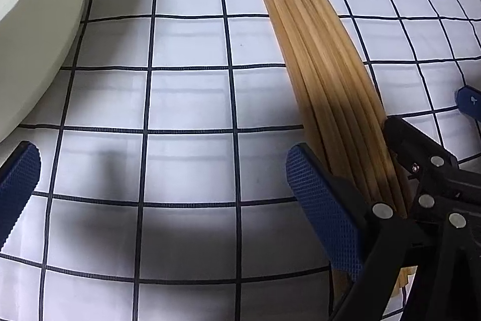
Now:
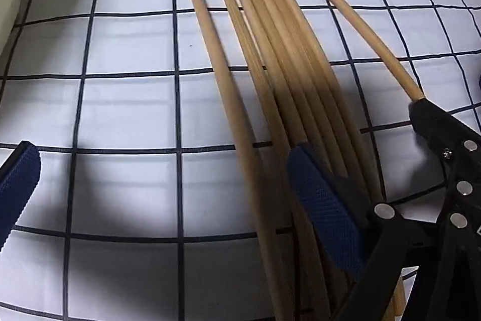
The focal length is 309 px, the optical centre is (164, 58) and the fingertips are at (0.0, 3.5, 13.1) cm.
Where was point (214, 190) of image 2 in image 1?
[266, 162]
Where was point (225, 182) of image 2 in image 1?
[275, 155]
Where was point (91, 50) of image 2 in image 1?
[155, 47]
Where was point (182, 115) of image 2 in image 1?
[237, 102]
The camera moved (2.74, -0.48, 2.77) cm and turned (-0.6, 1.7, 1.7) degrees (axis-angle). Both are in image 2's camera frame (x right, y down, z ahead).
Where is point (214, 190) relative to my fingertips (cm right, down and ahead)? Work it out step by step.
Match in image 1: (266, 162)
Lens distortion: too large to triangulate
Estimated depth ~ 11.8 cm
Right of the camera ~ 2.1 cm
Down from the camera ~ 5.4 cm
Offset = (right, down, depth) - fingertips = (2.1, 5.4, 11.8) - (0.0, 3.5, 13.1) = (2.1, 1.9, -1.3) cm
Would the fingertips close on that exact spot? maybe
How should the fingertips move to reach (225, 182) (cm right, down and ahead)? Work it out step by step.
Match in image 1: (275, 155)
Lens distortion: too large to triangulate
Estimated depth ~ 12.0 cm
Right of the camera ~ 2.6 cm
Down from the camera ~ 5.2 cm
Offset = (right, down, depth) - fingertips = (2.6, 5.2, 12.0) - (0.0, 3.5, 13.1) = (2.6, 1.7, -1.1) cm
Would the fingertips close on that exact spot? maybe
